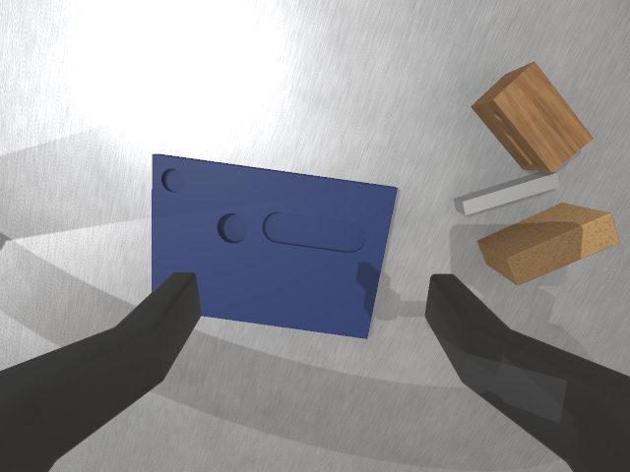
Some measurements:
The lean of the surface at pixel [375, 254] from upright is 90 degrees.
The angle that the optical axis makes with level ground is 75 degrees.
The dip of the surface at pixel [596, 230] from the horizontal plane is 0 degrees.
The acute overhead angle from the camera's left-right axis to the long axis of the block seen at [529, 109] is 45 degrees.
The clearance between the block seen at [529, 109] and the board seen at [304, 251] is 8 cm.
